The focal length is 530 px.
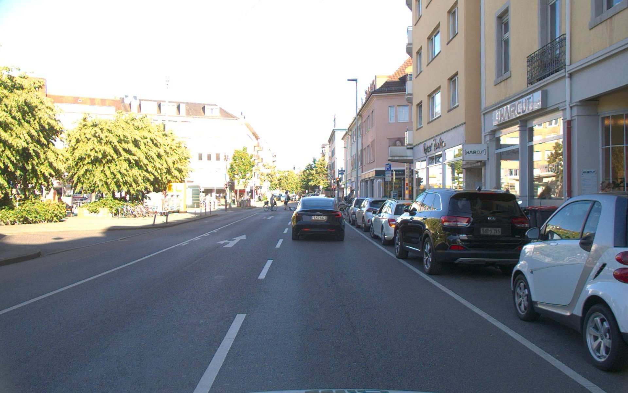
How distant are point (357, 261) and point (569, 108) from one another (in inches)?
267

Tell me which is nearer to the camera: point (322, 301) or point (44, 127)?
point (322, 301)

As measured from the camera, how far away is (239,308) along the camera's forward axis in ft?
23.6

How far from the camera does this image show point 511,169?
18.7 metres

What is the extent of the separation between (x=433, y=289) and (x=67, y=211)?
26.2 meters

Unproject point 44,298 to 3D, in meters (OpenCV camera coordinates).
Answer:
(-4.19, 1.53, 8.05)

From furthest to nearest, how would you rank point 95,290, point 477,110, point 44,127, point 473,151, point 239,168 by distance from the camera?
point 239,168, point 44,127, point 477,110, point 473,151, point 95,290

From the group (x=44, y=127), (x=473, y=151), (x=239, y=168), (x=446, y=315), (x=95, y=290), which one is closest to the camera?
(x=446, y=315)

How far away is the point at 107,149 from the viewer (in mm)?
33505

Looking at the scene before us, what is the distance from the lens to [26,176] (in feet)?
90.5

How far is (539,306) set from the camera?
6335mm

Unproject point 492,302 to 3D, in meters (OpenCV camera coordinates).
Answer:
(2.53, 1.51, 7.73)

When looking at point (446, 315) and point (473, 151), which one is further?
point (473, 151)

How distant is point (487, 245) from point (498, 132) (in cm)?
1118

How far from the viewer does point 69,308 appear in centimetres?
735

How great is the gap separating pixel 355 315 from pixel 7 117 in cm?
2247

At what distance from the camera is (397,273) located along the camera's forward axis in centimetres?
1074

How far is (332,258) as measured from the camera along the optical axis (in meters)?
13.3

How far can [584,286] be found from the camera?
5141 mm

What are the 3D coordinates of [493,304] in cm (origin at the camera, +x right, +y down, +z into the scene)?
(251, 153, 763)

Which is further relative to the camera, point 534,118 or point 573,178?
point 534,118

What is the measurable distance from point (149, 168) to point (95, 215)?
16.3ft

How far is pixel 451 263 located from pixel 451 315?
337cm
